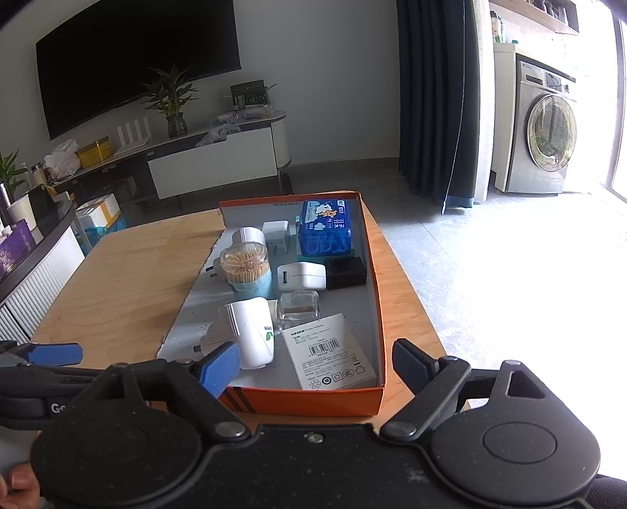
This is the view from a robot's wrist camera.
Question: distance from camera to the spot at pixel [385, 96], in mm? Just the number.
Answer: 1339

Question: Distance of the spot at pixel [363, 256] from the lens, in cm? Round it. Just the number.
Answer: 32

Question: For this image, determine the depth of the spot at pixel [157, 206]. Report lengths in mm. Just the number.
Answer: 1503

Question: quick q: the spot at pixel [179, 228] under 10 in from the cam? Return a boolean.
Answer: False

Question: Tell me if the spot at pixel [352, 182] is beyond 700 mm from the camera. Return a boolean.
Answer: True

